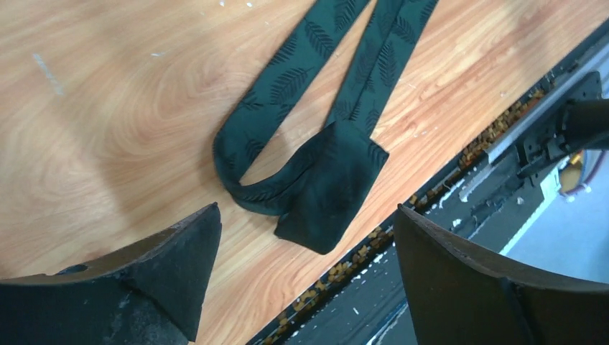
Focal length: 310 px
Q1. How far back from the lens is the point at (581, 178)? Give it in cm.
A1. 44.7

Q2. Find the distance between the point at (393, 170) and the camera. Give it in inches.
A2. 11.1

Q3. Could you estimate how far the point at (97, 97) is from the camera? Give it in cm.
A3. 17.2

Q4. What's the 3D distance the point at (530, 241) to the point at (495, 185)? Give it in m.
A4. 0.118

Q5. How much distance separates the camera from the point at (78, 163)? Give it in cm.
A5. 17.2

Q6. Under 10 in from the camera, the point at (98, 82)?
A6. yes

